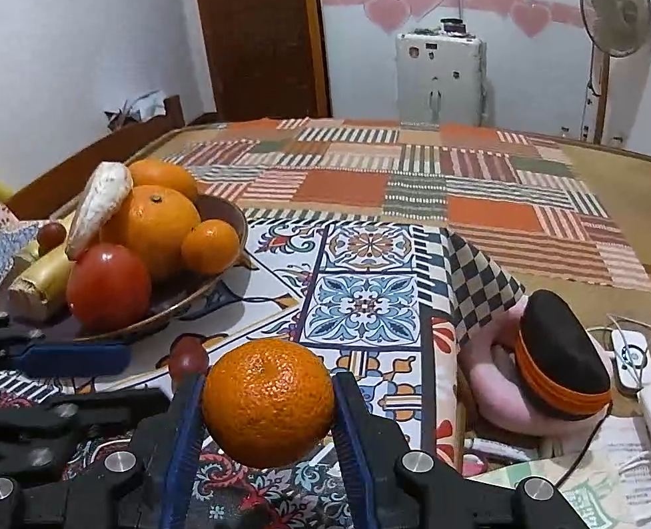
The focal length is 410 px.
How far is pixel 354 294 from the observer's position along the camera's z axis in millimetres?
251

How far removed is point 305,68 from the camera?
2.535 meters

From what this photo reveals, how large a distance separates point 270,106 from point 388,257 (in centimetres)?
273.1

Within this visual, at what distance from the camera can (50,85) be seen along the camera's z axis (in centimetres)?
137.2

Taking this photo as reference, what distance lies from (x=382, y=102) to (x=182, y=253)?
6.595 feet

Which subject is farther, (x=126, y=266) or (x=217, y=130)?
(x=217, y=130)

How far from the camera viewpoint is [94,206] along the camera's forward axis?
19.2cm

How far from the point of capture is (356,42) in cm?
186.8

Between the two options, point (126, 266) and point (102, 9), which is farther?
point (102, 9)

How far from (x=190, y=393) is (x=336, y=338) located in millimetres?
127

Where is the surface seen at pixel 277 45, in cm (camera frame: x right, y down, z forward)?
(-27.5, -147.1, 247.8)

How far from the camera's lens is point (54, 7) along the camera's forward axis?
4.215 ft

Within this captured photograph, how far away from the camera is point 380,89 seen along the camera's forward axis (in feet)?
6.502

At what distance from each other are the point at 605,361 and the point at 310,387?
0.374 meters

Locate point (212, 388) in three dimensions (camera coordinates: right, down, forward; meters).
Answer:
(-0.029, 0.033, 0.102)

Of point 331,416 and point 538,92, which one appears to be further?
point 538,92

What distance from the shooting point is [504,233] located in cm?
67.1
